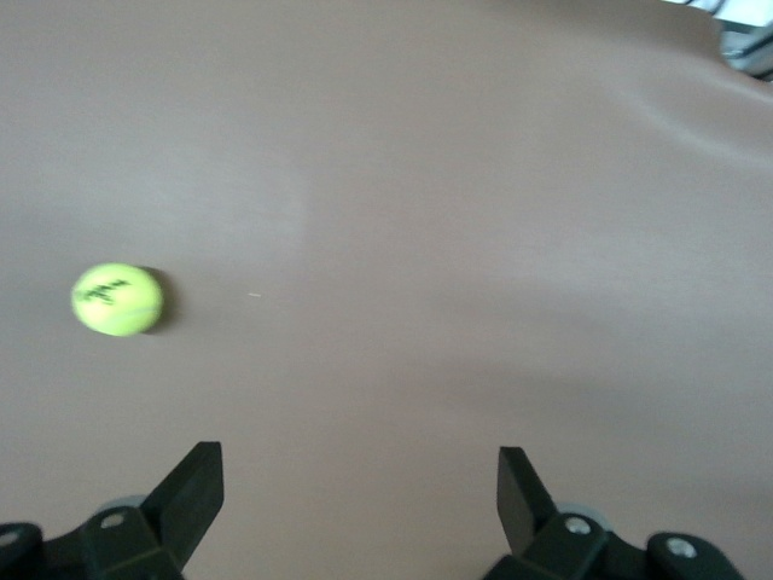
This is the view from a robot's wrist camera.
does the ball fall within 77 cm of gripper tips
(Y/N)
Y.
